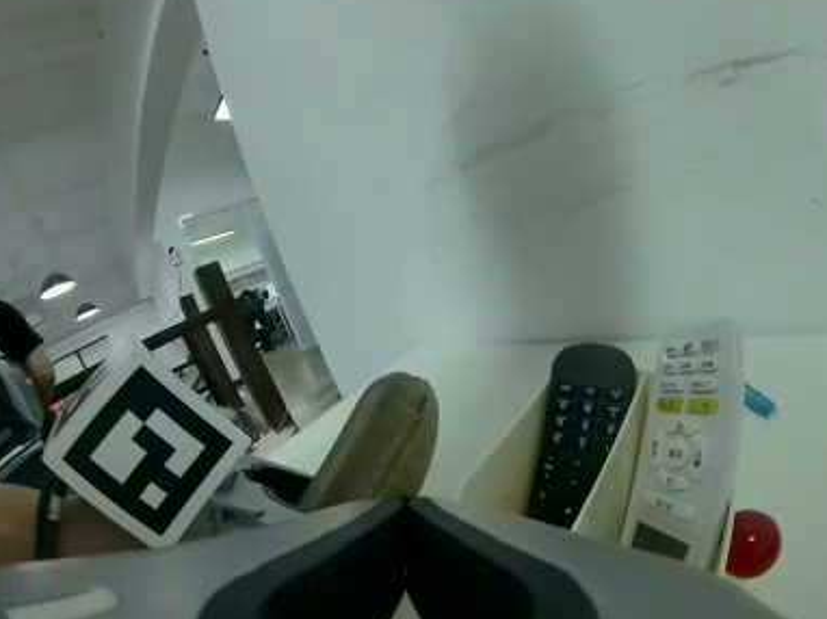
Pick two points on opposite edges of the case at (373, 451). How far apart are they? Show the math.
True size ≈ 5.9 cm
Endpoints: (341, 432), (423, 480)
Size in the image = √((423 − 341)² + (480 − 432)²) = 95 px
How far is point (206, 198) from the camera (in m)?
3.345
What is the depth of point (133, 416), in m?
0.115
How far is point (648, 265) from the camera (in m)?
0.315
